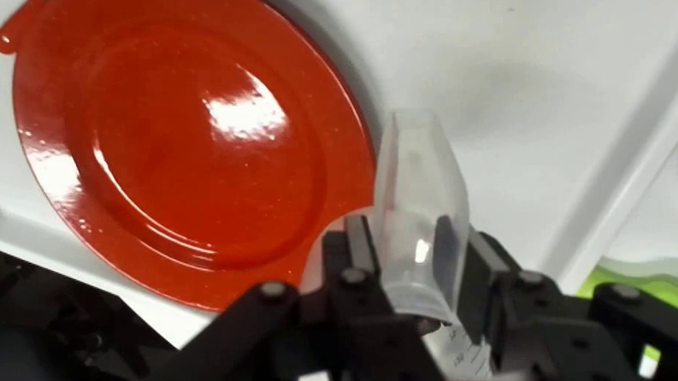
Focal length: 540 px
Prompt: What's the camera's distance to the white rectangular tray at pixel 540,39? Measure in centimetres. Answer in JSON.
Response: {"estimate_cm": 28.1}

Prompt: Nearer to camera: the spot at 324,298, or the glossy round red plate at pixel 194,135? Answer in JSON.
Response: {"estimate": "spot at 324,298"}

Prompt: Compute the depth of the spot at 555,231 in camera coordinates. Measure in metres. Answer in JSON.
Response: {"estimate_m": 0.330}

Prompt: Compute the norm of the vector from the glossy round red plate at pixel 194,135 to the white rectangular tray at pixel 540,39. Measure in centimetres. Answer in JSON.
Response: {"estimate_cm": 21.4}

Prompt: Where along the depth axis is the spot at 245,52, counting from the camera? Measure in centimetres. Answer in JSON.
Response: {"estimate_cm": 30.9}

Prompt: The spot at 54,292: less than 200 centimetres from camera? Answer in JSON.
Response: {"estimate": true}

